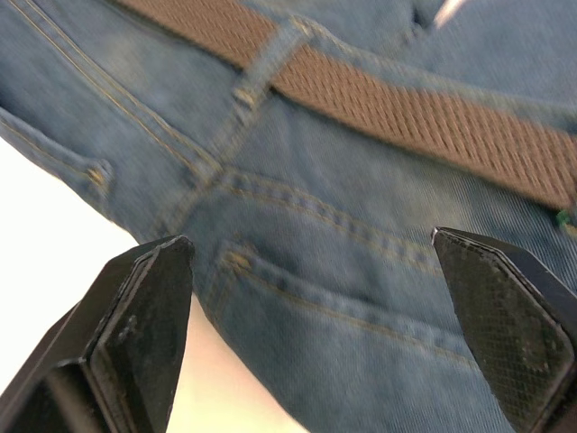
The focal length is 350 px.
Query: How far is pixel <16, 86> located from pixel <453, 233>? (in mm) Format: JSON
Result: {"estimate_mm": 215}
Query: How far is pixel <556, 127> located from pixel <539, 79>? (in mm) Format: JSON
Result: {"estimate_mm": 26}
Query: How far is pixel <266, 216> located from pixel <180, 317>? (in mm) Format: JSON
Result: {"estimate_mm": 67}
